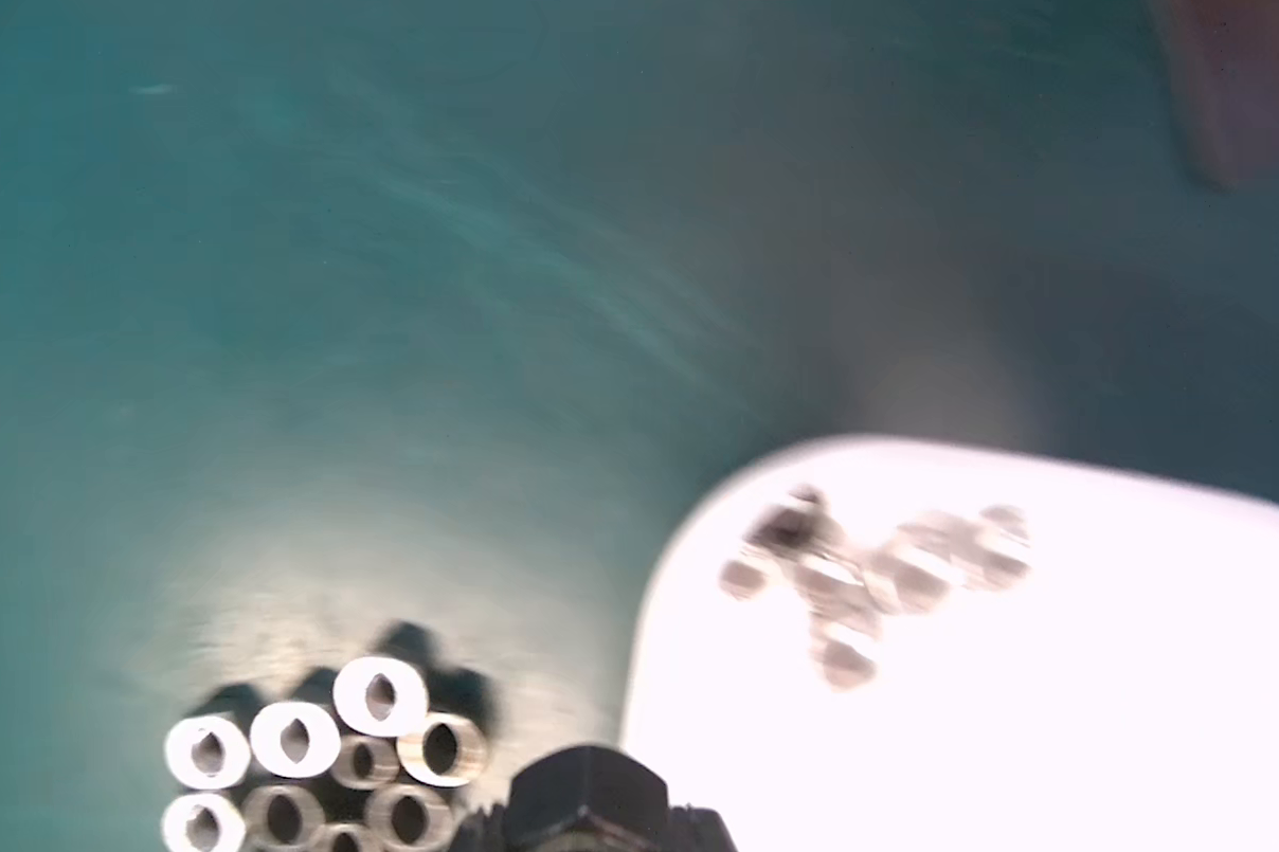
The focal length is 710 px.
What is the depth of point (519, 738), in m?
0.23
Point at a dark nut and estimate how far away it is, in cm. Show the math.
Pixel: (584, 816)
Edge pixels: (508, 848), (667, 845)
Apparent span = sqrt((667 - 508)^2 + (848 - 845)^2) = 159 px
Real span ≈ 1.8 cm
Depth = focal length * real span / apparent span = 710 * 1.8 / 159 = 8.0 cm
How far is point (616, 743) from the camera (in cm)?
22.5
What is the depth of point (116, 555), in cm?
23.2
